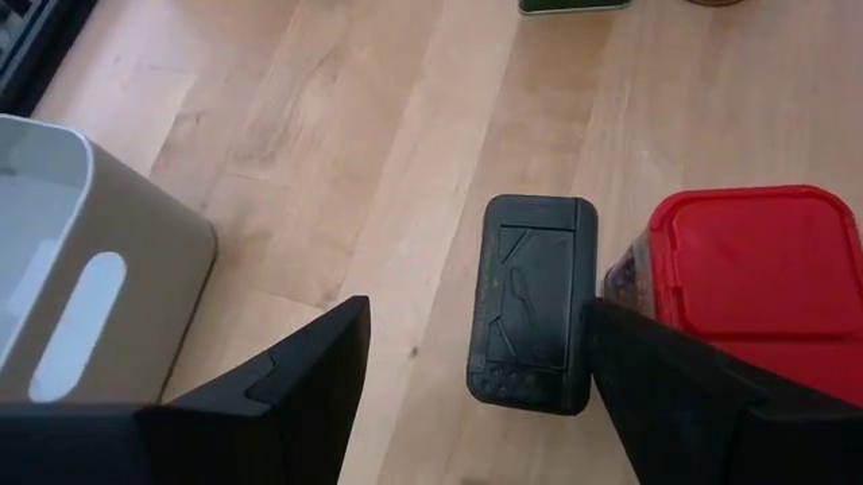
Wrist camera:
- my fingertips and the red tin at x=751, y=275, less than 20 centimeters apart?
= Yep
